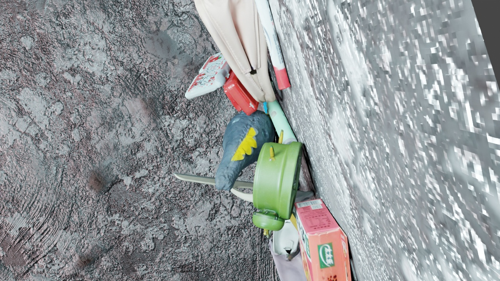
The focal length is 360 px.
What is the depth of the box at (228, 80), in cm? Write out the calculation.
Endpoints: (208, 57), (251, 113)
Real span ≈ 13.9 cm
Span in the image = √((251 - 208)² + (113 - 57)²) = 71 px
Distance = focal length · real span / span in the image = 360 · 13.9 / 71 = 70.5 cm
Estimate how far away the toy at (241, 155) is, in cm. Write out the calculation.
Endpoints: (272, 122), (214, 185)
Real span ≈ 16.8 cm
Span in the image = √((272 - 214)² + (185 - 122)²) = 86 px
Distance = focal length · real span / span in the image = 360 · 16.8 / 86 = 70.3 cm
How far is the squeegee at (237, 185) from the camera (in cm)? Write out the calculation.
Endpoints: (174, 175), (313, 197)
Real span ≈ 26.8 cm
Span in the image = √((313 - 174)² + (197 - 175)²) = 141 px
Distance = focal length · real span / span in the image = 360 · 26.8 / 141 = 68.4 cm
